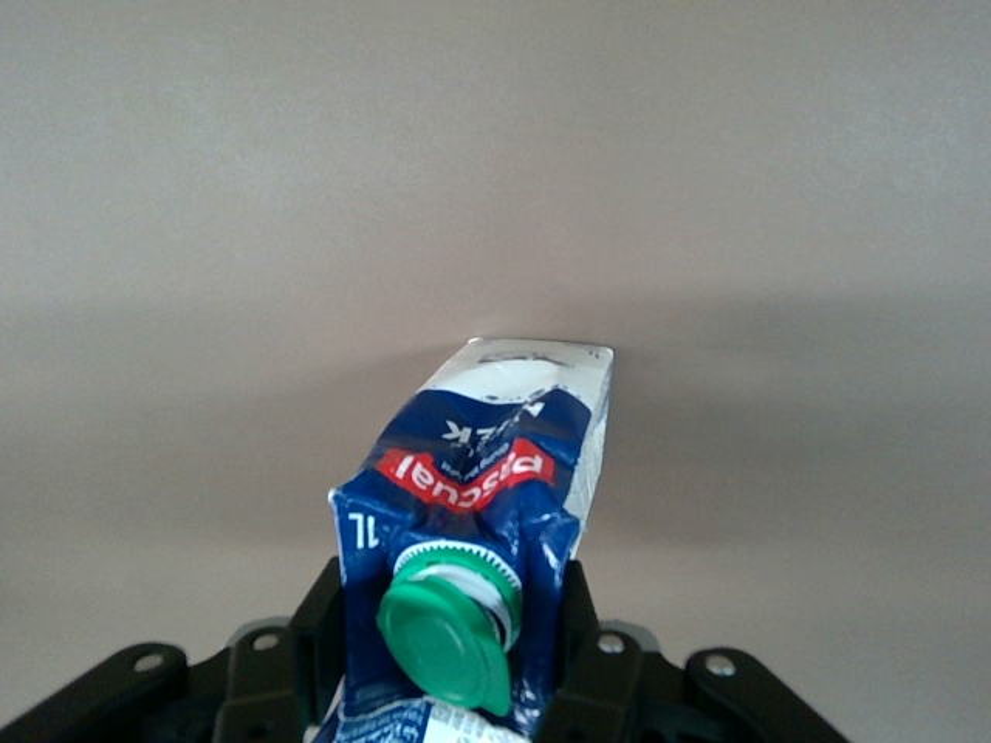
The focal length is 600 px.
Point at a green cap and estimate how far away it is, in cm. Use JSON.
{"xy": [449, 612], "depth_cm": 12.4}
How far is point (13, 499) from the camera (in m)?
0.346
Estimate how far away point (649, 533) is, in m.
0.335
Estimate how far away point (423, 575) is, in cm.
13.0
